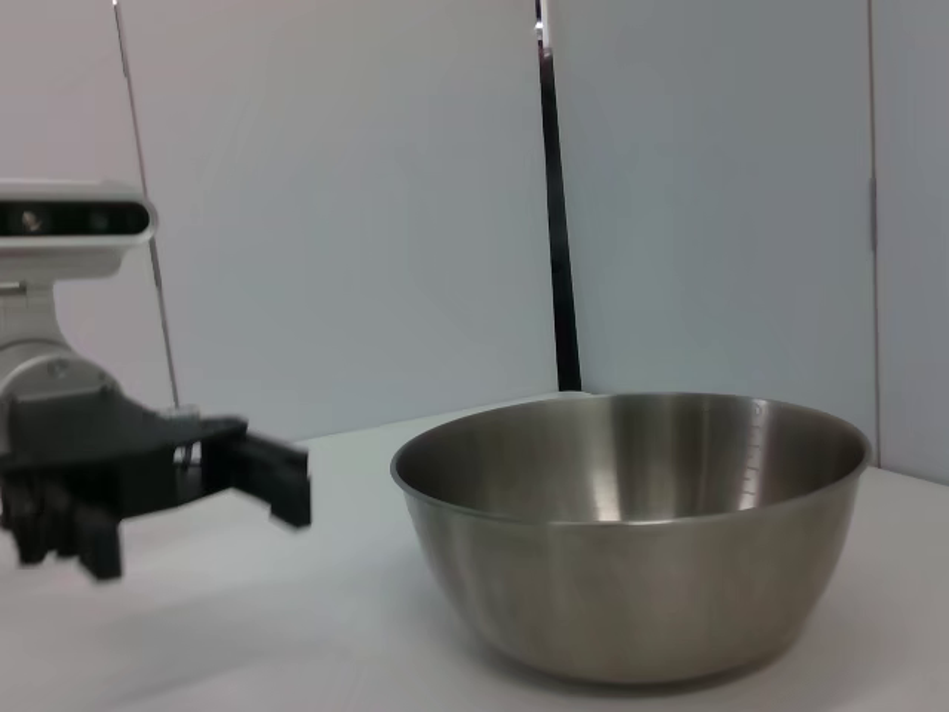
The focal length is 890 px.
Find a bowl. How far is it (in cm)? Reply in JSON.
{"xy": [630, 536], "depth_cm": 33.7}
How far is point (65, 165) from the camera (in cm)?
75.4
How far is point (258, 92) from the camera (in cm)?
81.7
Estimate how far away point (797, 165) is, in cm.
67.2
